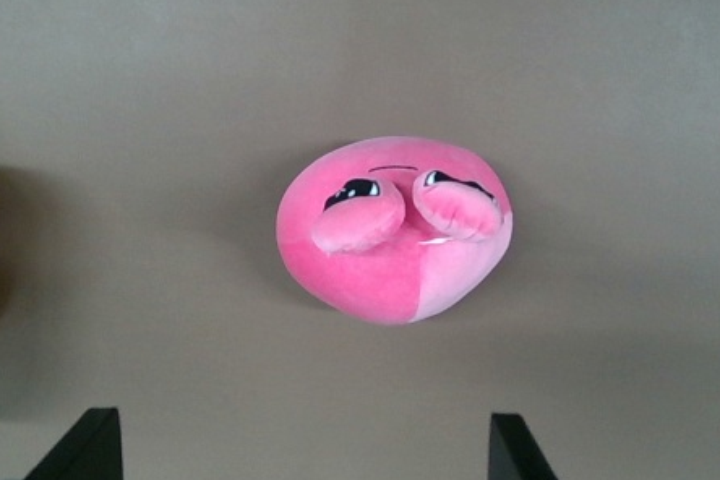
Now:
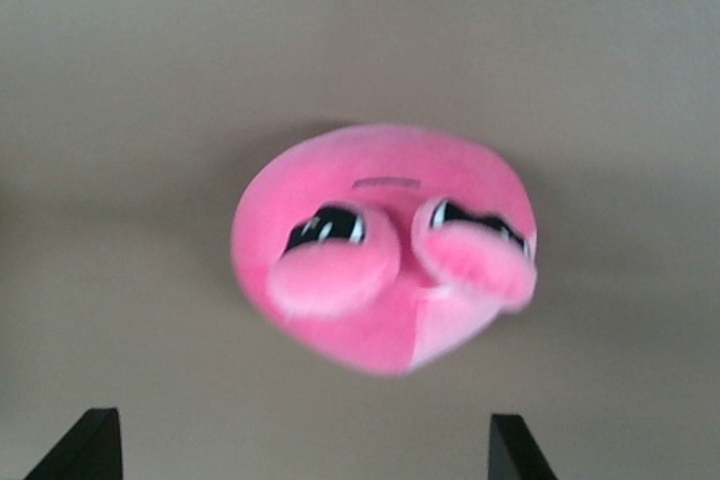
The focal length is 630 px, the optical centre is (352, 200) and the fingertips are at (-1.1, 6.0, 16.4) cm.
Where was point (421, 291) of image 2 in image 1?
[422, 242]
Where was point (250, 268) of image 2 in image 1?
[292, 243]
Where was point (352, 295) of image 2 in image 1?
[373, 229]
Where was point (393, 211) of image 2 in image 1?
[398, 184]
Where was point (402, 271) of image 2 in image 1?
[408, 224]
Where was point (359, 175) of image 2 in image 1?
[372, 165]
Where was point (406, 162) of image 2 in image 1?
[406, 155]
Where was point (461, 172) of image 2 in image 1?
[448, 162]
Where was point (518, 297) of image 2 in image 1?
[490, 232]
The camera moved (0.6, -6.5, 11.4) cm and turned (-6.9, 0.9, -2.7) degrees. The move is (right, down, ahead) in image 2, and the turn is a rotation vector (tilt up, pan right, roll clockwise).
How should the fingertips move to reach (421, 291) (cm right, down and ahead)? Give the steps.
Match in image 1: (422, 242)
Lens distortion: small
Corrected for the turn = (422, 242) rotated by (6.9, -0.9, 2.7) degrees = (412, 169)
Shift in y = 169 - 291 = -122 px
Pixels from centre = 169 - 200 = -31 px
Depth = (focal length * move down - pixels from centre * move ahead) / shift = (630 * (-6.5) - (-31) * 11.4) / (-122) = (-4095 - (-353.4)) / (-122) = -3741.6 / (-122) = 30.7 cm
Right of the camera = (x - centre x) * depth / focal length = (421 - 352) * 30.7 / 630 = 3.4 cm
Down from the camera = (y - centre y) * depth / focal length = (291 - 200) * 30.7 / 630 = 4.4 cm
Offset = (right, down, depth) - fingertips = (3.4, 4.4, 30.7) - (-1.1, 6.0, 16.4) = (4.5, -1.6, 14.3) cm
Would the fingertips close on that exact spot? no
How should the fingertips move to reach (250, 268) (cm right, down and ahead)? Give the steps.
Match in image 1: (292, 243)
Lens distortion: small
Corrected for the turn = (292, 243) rotated by (6.9, -0.9, 2.7) degrees = (282, 164)
Shift in y = 164 - 268 = -104 px
Pixels from centre = 164 - 200 = -36 px
Depth = (focal length * move down - pixels from centre * move ahead) / shift = (630 * (-6.5) - (-36) * 11.4) / (-104) = (-4095 - (-410.4)) / (-104) = -3684.6 / (-104) = 35.4 cm
Right of the camera = (x - centre x) * depth / focal length = (250 - 352) * 35.4 / 630 = -5.7 cm
Down from the camera = (y - centre y) * depth / focal length = (268 - 200) * 35.4 / 630 = 3.8 cm
Offset = (right, down, depth) - fingertips = (-5.7, 3.8, 35.4) - (-1.1, 6.0, 16.4) = (-4.6, -2.2, 19.0) cm
Would the fingertips close on that exact spot? no
